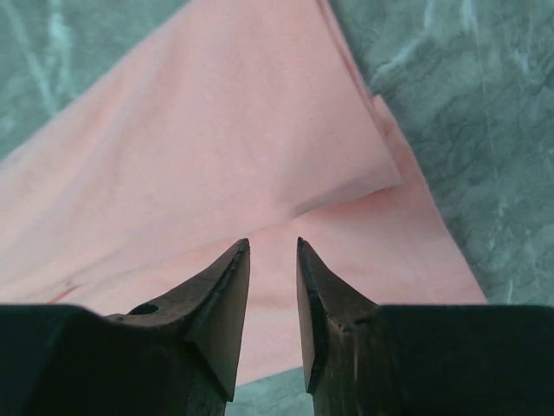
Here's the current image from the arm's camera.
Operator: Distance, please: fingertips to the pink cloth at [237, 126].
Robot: 0.075 m
